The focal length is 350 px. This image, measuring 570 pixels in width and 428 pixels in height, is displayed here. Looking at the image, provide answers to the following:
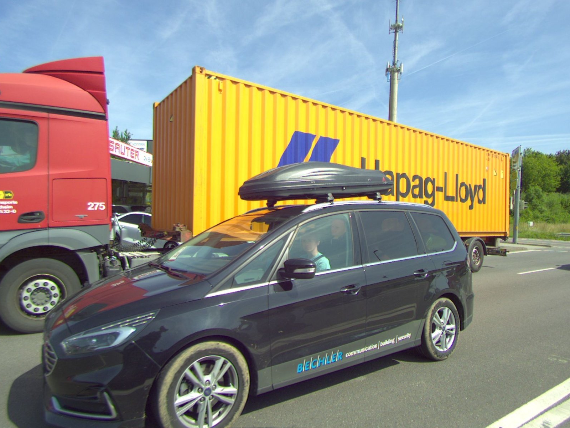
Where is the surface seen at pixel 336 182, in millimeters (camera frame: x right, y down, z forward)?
(561, -327, 3865)

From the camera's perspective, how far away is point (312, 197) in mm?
3809

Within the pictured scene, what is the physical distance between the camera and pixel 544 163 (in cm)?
7338

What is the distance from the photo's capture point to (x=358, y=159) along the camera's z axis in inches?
332

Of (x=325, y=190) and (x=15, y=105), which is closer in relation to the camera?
(x=325, y=190)

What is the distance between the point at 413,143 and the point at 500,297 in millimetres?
4282

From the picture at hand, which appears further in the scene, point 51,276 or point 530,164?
point 530,164

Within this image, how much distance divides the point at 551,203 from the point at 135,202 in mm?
81839

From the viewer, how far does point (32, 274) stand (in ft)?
15.1

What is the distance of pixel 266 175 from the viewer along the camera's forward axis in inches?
267

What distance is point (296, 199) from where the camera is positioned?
3968 mm

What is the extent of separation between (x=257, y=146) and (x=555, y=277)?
9.40 meters

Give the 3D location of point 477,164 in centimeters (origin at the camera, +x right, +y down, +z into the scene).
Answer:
(638, -156, 1200)

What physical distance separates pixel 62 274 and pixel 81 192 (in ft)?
4.33

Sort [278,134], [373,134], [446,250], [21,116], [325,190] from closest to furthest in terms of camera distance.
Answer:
[325,190] < [446,250] < [21,116] < [278,134] < [373,134]

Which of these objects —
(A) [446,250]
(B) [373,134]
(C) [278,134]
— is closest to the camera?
(A) [446,250]

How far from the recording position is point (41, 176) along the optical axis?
15.1ft

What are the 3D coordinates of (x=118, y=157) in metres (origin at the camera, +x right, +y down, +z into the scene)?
(-2.53, -0.83, 5.22)

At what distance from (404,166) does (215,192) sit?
541cm

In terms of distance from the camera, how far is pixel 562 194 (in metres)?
77.8

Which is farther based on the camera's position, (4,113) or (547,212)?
(547,212)

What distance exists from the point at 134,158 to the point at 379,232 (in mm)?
3835

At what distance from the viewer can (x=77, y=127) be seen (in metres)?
5.02
